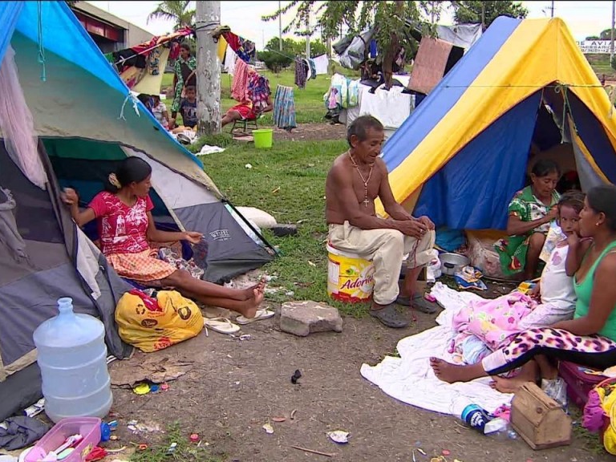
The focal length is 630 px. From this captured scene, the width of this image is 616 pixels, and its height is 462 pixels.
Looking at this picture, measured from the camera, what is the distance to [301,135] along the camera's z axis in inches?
482

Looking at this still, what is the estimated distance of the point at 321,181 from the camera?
822cm

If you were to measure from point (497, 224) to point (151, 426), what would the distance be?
3.49m

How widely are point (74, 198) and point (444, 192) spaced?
308 cm

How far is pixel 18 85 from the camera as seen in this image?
3.56 meters

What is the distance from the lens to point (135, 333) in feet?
12.5

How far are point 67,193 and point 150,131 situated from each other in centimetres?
102

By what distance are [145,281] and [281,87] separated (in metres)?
8.56

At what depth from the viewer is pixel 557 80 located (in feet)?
16.2

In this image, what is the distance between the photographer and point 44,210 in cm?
382

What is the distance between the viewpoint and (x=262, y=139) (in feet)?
34.3

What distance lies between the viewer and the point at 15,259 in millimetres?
3568

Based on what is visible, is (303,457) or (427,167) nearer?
(303,457)

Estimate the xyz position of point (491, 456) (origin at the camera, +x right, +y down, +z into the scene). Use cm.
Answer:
(84, 104, 292)

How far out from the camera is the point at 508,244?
5.19 meters

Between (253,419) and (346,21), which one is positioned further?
(346,21)

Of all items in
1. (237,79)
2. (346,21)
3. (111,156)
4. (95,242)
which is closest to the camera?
(95,242)

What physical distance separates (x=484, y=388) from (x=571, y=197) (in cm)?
132

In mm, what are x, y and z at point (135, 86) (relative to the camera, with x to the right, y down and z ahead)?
(-2852, -2389, 10469)

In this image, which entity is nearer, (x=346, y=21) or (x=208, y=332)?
(x=208, y=332)

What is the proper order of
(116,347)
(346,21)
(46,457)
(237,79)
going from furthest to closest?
1. (346,21)
2. (237,79)
3. (116,347)
4. (46,457)

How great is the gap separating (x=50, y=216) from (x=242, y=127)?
918 centimetres

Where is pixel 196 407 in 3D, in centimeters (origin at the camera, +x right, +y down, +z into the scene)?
(-57, 91, 327)
